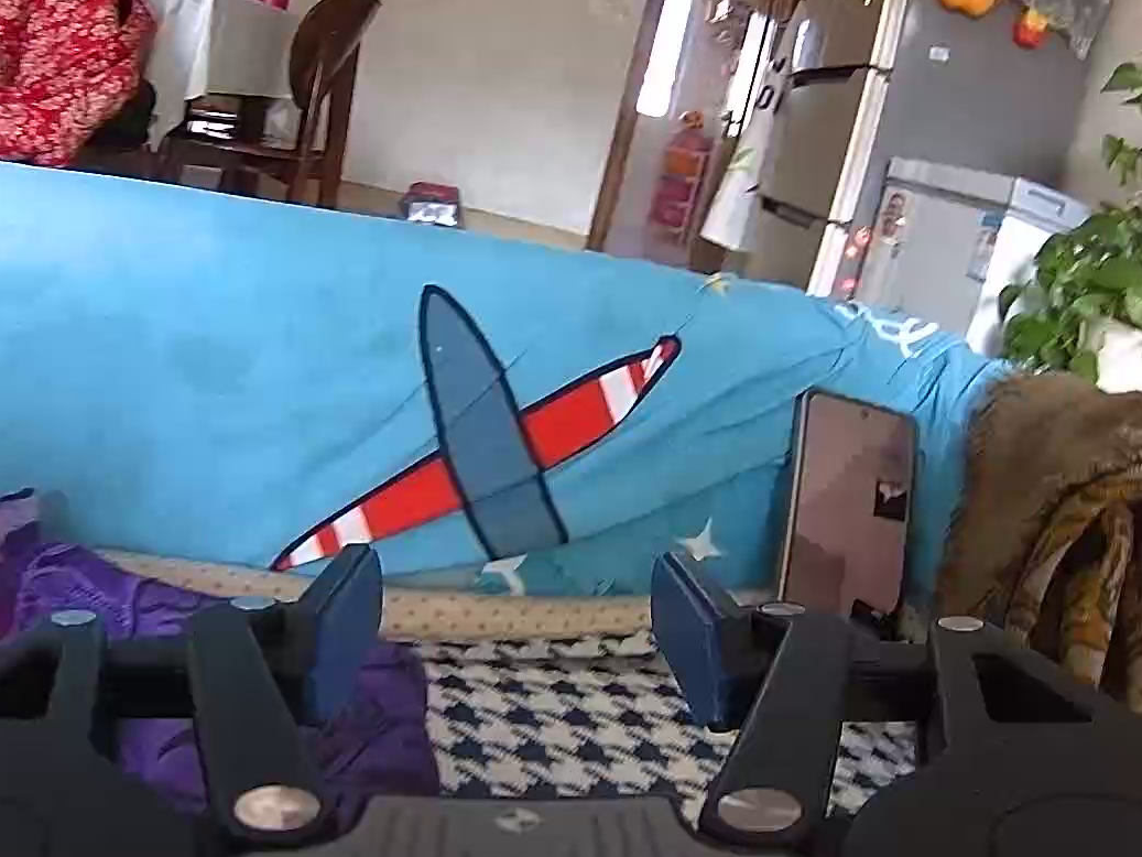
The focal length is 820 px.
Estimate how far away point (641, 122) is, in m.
3.909
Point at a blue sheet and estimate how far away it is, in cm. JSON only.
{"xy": [200, 371], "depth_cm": 34.1}
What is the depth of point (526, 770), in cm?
28.5
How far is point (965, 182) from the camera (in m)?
1.267
